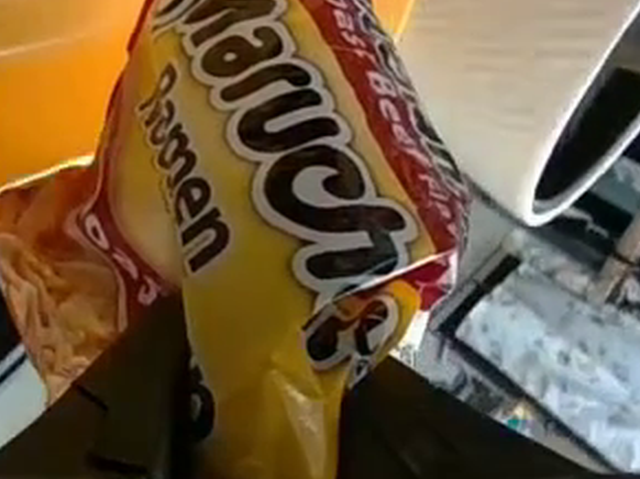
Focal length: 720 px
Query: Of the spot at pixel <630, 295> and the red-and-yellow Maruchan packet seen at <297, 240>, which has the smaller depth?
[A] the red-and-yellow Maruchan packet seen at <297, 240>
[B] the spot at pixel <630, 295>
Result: [A]
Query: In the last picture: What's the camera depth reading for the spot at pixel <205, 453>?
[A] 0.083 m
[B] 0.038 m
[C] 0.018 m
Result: [A]
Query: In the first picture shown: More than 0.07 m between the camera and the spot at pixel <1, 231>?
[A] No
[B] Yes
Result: [B]
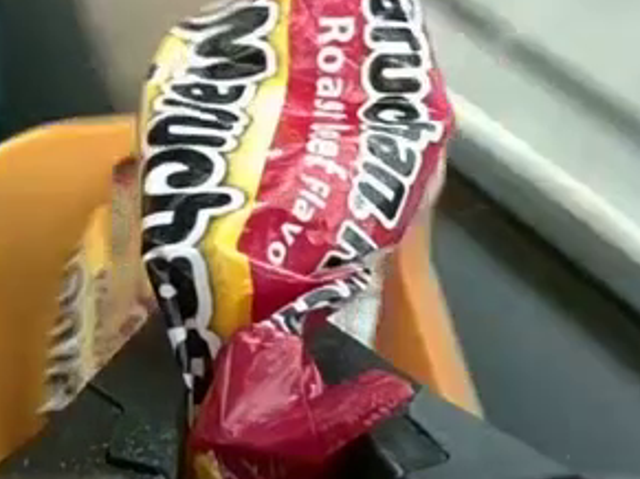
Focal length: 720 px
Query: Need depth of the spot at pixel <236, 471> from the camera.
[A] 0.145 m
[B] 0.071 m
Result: [B]
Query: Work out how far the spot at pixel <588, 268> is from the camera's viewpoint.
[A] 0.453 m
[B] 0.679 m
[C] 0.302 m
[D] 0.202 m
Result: [C]
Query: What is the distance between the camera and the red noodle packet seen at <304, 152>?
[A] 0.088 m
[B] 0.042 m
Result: [A]
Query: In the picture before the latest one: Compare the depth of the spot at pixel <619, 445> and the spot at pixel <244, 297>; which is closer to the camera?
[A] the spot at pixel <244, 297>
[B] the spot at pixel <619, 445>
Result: [A]
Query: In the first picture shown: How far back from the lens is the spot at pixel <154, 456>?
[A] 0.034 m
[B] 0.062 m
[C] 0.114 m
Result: [B]
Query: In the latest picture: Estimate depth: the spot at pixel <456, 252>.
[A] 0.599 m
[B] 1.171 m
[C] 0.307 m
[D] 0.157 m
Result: [C]
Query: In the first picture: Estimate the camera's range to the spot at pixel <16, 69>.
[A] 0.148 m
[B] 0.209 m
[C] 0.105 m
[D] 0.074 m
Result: [B]
